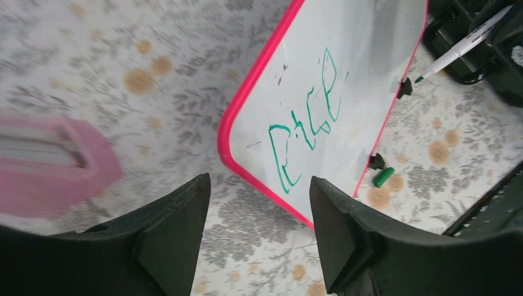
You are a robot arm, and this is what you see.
Question: Tell me whether the pink block at (55, 163) is left or right of the end effector.
Answer: left

Question: Along the gripper's pointing direction, would the pink block at (55, 163) lie beyond a 47 millimeters advance?
Answer: Yes.

